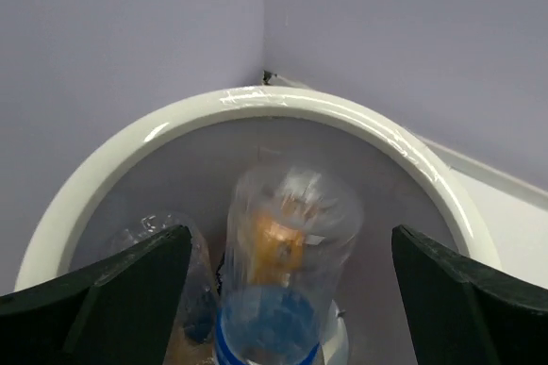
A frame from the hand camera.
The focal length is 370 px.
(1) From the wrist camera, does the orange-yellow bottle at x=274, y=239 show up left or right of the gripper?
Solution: left
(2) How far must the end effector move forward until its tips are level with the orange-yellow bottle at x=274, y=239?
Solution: 80 mm
